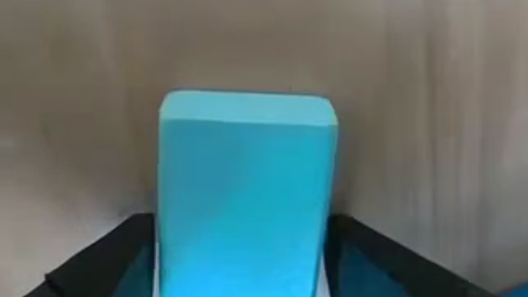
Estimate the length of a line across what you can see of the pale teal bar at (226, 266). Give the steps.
Real span ≈ 2.9 cm
Edge pixels: (158, 264), (318, 269)
Span in the image = √((318 - 158)² + (269 - 264)²) = 160 px
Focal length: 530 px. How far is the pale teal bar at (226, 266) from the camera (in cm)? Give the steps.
Depth = focal length · real span / span in the image = 530 · 2.9 / 160 = 9.6 cm
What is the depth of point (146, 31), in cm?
9.2
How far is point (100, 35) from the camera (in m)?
0.092
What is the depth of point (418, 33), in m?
0.089
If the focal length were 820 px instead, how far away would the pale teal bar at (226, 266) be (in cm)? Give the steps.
Depth = focal length · real span / span in the image = 820 · 2.9 / 160 = 14.9 cm
